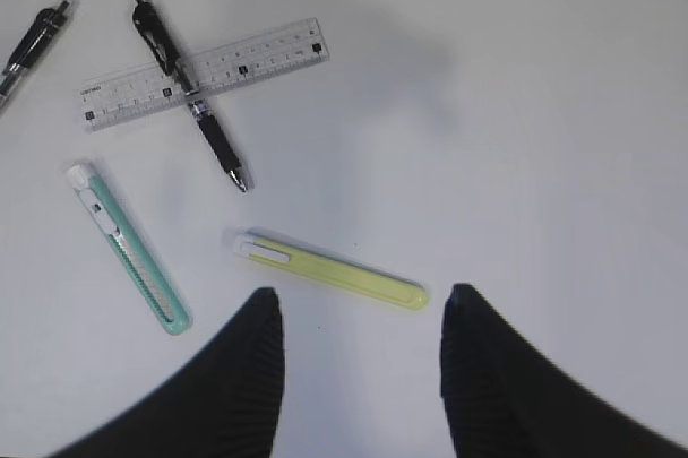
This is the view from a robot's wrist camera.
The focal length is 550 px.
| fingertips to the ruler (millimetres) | 290 |
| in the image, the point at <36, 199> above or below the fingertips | above |
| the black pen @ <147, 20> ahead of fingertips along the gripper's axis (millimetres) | 275 |
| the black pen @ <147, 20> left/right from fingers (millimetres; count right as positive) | -130 |
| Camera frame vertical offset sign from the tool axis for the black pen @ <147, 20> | up |
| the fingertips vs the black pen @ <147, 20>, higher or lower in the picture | lower |
